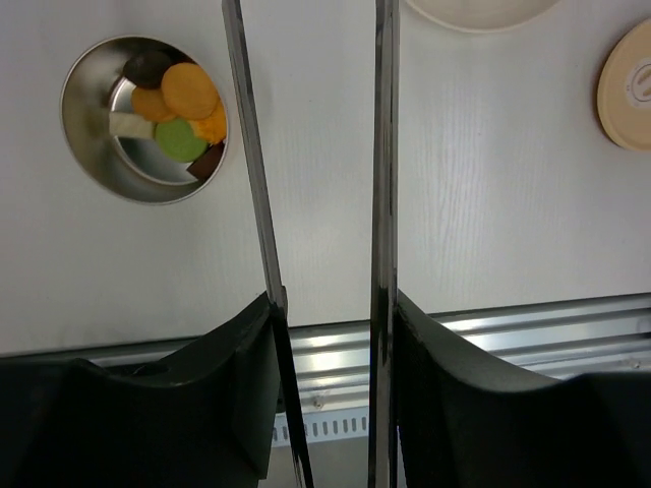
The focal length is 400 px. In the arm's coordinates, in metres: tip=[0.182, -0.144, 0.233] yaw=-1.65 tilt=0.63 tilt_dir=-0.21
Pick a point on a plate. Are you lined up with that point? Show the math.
Plate: at (466, 15)
Where the gripper would land if it went straight down: (312, 206)
Gap right in the image ≈ 0.129 m
Gap up in the image ≈ 0.158 m
Image right, in the arm's axes = (cos(yaw), sin(yaw)) = (cos(-1.65), sin(-1.65)) = (-0.079, -0.997)
Image up, in the arm's axes = (-sin(yaw), cos(yaw)) = (0.997, -0.079)
Move = gap right * image right + gap up * image up = 0.129 * (-0.079, -0.997) + 0.158 * (0.997, -0.079) = (0.147, -0.141) m
New position = tip + move = (0.182, -0.144) + (0.147, -0.141) = (0.329, -0.285) m
Length of the move = sqrt(0.147^2 + (-0.141)^2) = 0.204 m
Lined up (within 0.02 m)? 0.204 >= 0.02, so no
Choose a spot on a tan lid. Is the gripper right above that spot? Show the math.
Tan lid: at (625, 83)
Where the gripper would land if it went straight down: (312, 206)
Gap right in the image ≈ 0.274 m
Gap up in the image ≈ 0.106 m
Image right, in the arm's axes = (cos(yaw), sin(yaw)) = (cos(-1.65), sin(-1.65)) = (-0.079, -0.997)
Image up, in the arm's axes = (-sin(yaw), cos(yaw)) = (0.997, -0.079)
Move = gap right * image right + gap up * image up = 0.274 * (-0.079, -0.997) + 0.106 * (0.997, -0.079) = (0.084, -0.282) m
New position = tip + move = (0.182, -0.144) + (0.084, -0.282) = (0.266, -0.426) m
Length of the move = sqrt(0.084^2 + (-0.282)^2) = 0.294 m
Lined up (within 0.02 m)? 0.294 >= 0.02, so no
